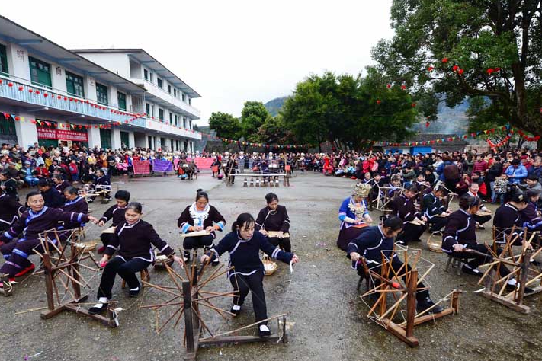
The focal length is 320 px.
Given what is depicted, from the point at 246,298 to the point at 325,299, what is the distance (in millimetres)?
1184

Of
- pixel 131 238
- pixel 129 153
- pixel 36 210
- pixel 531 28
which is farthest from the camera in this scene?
pixel 129 153

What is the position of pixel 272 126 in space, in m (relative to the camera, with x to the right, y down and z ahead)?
(0.14, -6.91, 41.60)

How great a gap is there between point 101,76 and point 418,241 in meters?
26.0

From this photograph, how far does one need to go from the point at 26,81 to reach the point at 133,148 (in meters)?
11.9

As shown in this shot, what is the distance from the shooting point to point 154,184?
59.0ft

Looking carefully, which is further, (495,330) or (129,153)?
(129,153)

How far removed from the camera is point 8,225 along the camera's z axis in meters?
6.18

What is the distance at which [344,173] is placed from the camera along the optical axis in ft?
81.2

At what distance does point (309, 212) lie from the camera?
10.9m

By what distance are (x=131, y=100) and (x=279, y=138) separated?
58.6ft

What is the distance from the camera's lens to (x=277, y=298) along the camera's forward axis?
4.71 m

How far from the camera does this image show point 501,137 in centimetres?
3784

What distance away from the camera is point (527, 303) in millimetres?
4665

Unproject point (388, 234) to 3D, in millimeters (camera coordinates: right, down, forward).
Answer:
(1628, 768, 4468)

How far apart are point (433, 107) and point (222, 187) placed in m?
14.0

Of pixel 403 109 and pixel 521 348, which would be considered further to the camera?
pixel 403 109

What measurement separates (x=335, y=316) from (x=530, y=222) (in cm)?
456

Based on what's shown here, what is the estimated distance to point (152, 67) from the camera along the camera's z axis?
3402 centimetres

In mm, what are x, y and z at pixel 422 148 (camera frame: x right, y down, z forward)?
(21772, -4538, 47133)

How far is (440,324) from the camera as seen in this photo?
4.08 metres

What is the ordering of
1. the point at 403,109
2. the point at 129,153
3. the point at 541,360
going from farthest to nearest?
the point at 403,109
the point at 129,153
the point at 541,360
